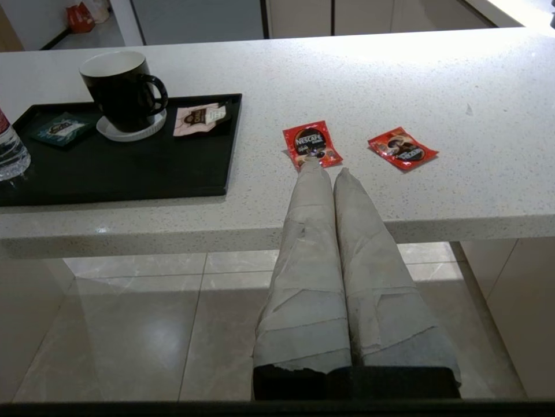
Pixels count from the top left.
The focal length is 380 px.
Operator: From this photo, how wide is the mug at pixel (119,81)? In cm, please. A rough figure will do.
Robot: 9 centimetres
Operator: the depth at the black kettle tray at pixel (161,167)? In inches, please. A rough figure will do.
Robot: 20 inches
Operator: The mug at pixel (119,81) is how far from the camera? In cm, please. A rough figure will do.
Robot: 50 centimetres
